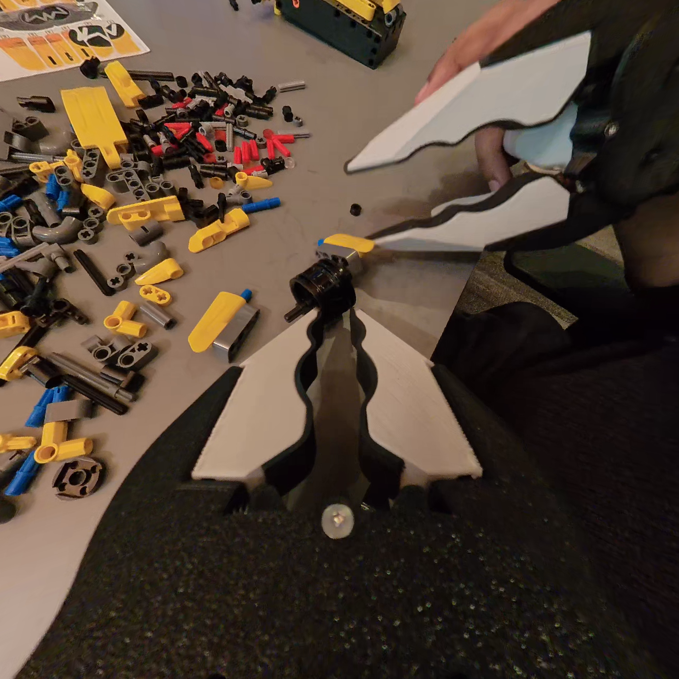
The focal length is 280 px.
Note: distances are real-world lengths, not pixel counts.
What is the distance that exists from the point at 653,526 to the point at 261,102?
34.0cm

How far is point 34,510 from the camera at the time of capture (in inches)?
4.39

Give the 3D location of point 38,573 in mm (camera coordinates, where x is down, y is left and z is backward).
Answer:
(86, 111, -105)

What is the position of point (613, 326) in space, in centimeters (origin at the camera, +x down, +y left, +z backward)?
(-1.5, -30.6, -31.8)

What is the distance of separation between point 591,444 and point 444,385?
0.137 m

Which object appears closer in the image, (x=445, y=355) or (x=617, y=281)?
(x=445, y=355)

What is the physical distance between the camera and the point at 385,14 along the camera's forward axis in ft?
0.790

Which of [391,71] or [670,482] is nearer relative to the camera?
[670,482]

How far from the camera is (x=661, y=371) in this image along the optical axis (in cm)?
18.1

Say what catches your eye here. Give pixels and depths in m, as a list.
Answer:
- sticker sheet (61, 36): 0.211 m
- grey table (330, 91): 0.242 m
- part-built yellow-and-black model (342, 22): 0.246 m

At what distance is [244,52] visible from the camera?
24.1cm

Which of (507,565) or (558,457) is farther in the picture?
(558,457)

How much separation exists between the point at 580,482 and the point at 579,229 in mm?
132

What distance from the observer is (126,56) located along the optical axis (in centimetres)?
21.5

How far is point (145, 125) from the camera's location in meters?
0.188

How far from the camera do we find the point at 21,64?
195mm

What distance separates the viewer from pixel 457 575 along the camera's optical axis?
0.045 metres

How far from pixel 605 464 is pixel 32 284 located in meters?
0.305
